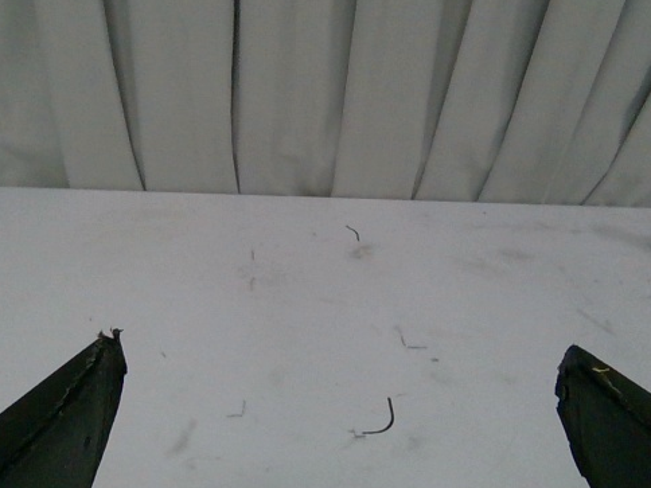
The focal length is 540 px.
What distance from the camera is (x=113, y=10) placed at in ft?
1.73

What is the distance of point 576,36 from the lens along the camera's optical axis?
56.1 centimetres

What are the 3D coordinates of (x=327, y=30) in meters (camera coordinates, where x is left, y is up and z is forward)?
(-0.002, 0.222, 0.550)

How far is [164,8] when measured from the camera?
20.55 inches

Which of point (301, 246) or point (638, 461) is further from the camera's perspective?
point (301, 246)

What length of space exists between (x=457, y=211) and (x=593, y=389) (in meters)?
0.62

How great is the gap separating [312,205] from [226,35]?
0.23 meters

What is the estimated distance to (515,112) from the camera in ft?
2.03

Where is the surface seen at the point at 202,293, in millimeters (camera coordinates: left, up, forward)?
(119, -48, 511)

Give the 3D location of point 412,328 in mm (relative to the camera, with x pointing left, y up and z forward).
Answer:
(-78, -77, 497)

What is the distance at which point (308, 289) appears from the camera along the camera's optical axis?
1.748 feet

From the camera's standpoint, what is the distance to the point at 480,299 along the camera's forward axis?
1.787 ft

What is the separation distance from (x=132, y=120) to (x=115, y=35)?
10.1 cm

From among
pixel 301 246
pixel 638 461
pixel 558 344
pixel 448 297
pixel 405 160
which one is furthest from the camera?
pixel 405 160

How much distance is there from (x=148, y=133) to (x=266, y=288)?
24.5 centimetres

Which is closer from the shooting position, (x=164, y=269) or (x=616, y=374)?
(x=616, y=374)

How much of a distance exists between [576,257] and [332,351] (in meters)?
0.33

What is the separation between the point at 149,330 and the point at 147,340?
1.4cm

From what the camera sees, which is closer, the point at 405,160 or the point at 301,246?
the point at 301,246

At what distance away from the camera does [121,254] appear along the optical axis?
0.55 m

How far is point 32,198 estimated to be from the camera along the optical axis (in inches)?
25.07

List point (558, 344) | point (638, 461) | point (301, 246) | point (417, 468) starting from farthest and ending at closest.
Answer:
point (301, 246)
point (558, 344)
point (417, 468)
point (638, 461)

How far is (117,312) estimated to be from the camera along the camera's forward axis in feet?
1.57
